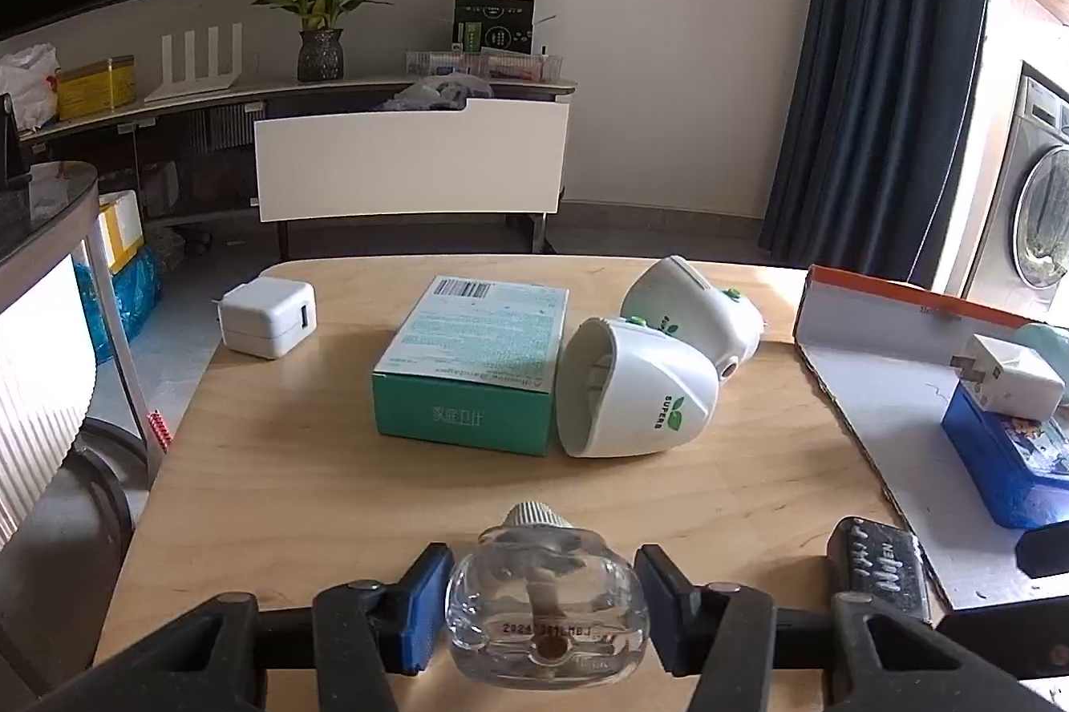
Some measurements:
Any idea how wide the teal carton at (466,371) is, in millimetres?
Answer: Around 67 millimetres across.
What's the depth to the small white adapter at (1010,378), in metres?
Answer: I'd estimate 0.220 metres.
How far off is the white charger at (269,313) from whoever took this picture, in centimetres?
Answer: 26.1 centimetres.
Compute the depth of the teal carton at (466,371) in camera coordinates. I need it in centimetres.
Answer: Depth: 22.3 centimetres.
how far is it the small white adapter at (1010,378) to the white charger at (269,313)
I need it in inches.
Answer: I'd say 13.9 inches.
